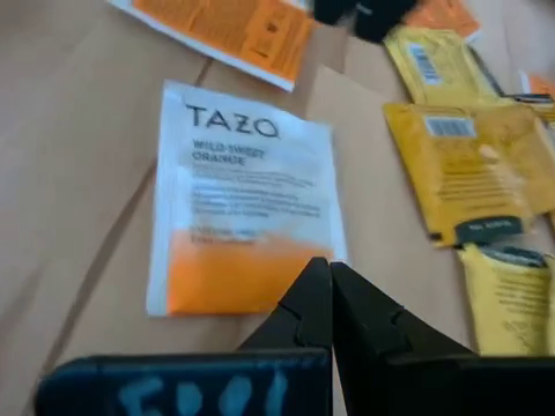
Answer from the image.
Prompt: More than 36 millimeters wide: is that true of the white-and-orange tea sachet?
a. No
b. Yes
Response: b.

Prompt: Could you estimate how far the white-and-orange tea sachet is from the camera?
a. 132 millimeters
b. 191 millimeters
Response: a.

